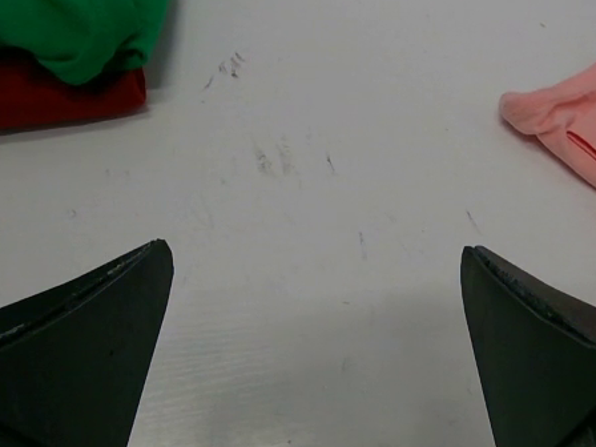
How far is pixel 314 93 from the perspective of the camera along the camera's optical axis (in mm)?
336

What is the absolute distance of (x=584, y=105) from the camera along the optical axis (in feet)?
1.026

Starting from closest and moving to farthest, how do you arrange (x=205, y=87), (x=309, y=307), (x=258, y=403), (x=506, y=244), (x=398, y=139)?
(x=258, y=403), (x=309, y=307), (x=506, y=244), (x=398, y=139), (x=205, y=87)

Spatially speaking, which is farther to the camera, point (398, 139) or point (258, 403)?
point (398, 139)

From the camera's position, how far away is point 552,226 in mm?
280

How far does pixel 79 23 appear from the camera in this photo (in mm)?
278

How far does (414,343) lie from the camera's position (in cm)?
24.3

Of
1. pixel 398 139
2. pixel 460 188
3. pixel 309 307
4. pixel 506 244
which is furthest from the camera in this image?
pixel 398 139

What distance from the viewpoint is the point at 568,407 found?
8.1cm

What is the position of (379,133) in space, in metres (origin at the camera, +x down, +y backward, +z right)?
(-0.056, -0.317, 0.051)

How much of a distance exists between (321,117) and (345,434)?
0.185 m

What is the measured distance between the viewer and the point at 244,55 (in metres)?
0.356

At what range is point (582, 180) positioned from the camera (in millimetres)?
300

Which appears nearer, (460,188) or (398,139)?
(460,188)

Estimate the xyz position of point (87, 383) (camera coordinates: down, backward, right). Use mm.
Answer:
(31, -106, -41)

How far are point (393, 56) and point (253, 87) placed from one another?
103mm

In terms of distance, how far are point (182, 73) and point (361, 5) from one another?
0.151 metres

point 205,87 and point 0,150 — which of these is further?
point 205,87

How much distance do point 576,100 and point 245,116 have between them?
20.9cm

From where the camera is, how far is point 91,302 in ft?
0.348

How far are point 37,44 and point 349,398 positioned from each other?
23.8 cm

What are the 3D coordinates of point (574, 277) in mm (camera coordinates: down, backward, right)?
(28, -263, 144)

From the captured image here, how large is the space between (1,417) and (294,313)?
176 millimetres
